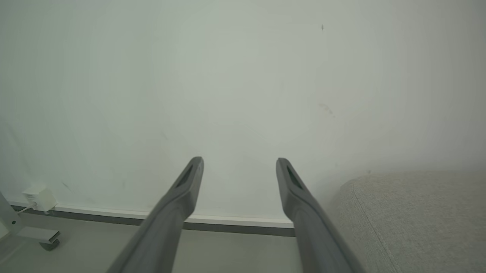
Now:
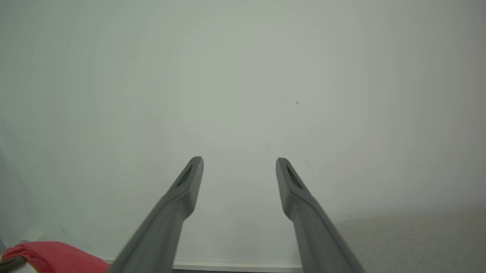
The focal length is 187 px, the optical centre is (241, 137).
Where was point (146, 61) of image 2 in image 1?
out of view
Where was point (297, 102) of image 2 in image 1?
[322, 27]
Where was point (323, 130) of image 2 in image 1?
[352, 66]
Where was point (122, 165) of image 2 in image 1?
[112, 113]
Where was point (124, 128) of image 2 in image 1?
[108, 67]
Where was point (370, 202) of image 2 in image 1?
[395, 156]
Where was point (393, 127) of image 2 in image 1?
[440, 64]
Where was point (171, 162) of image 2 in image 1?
[166, 107]
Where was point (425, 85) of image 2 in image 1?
out of view
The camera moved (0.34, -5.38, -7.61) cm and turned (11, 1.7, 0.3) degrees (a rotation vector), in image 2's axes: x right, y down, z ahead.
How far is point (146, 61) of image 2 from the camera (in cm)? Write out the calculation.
Match in image 1: out of view, so can't triangulate
Depth: about 45.5 cm
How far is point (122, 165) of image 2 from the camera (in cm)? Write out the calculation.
Match in image 1: (112, 113)
Lens distortion: small
With the camera's turn undone = (112, 113) rotated by (-11, -1.7, -0.3) degrees = (104, 150)
Shift in x = 104 - 122 = -18 px
Pixels from centre = 104 - 241 = -137 px
Depth = (focal length * move right - pixels from centre * move ahead) / shift = (187 * 0.34 - (-137) * (-7.61)) / (-18) = (63.58 - 1042.57) / (-18) = -978.99 / (-18) = 54.4 cm
